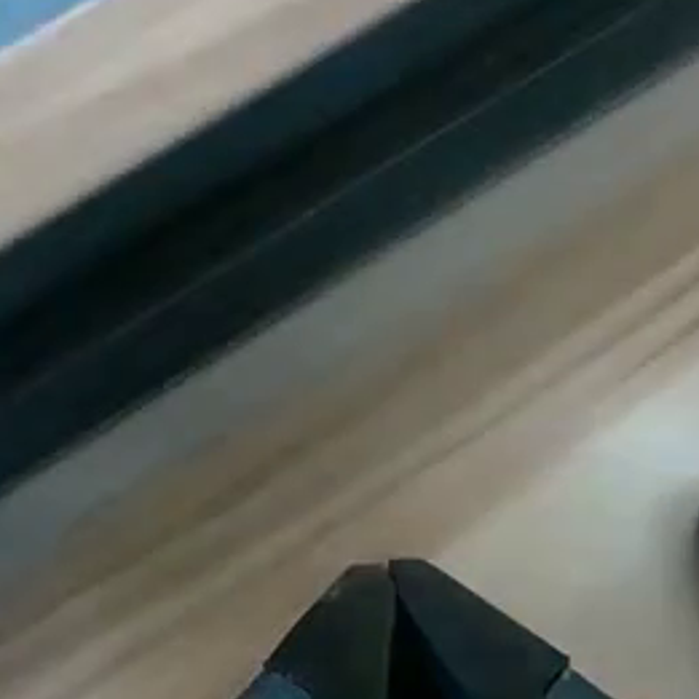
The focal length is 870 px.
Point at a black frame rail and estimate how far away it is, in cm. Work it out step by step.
Position in the image: (127, 309)
Opposite edges: (49, 222), (156, 395)
Span in pixels = √((156 − 49)² + (395 − 222)²) = 203 px
Actual span ≈ 2.3 cm
Distance = focal length × actual span ÷ span in pixels = 870 × 2.3 ÷ 203 = 9.9 cm
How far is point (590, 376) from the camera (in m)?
0.11
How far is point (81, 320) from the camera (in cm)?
8.9
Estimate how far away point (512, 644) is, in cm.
8.0
